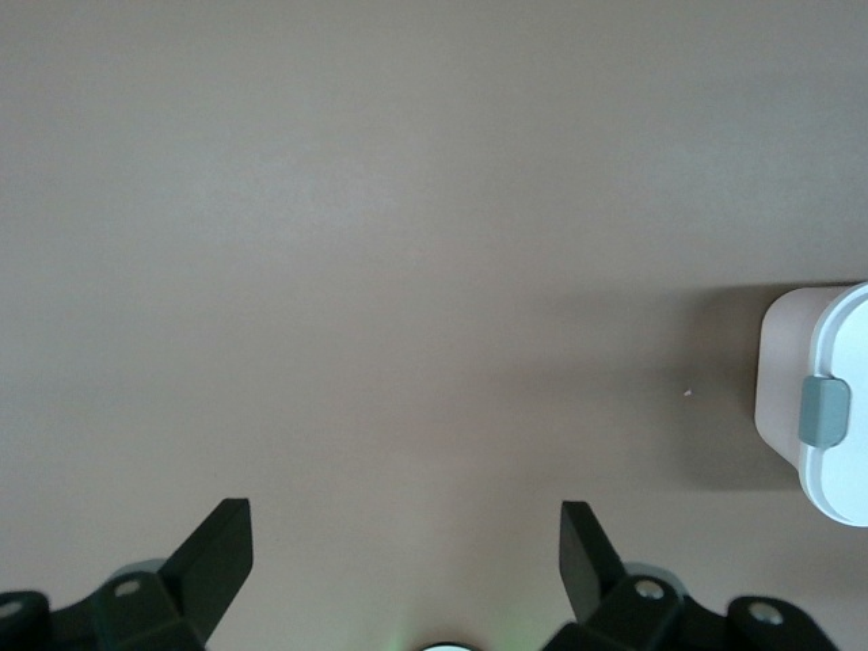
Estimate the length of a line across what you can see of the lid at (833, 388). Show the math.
True size ≈ 20.9 cm
Opposite edges: (833, 301), (833, 518)
Size in the image = 518 − 301 = 217 px
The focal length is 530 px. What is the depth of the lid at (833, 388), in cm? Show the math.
Depth = focal length × true size / size in the image = 530 × 20.9 / 217 = 51.0 cm
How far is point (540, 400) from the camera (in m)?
0.646
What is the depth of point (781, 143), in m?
0.581
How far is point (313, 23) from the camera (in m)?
0.578
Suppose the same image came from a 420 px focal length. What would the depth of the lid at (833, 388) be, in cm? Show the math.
Depth = focal length × true size / size in the image = 420 × 20.9 / 217 = 40.5 cm
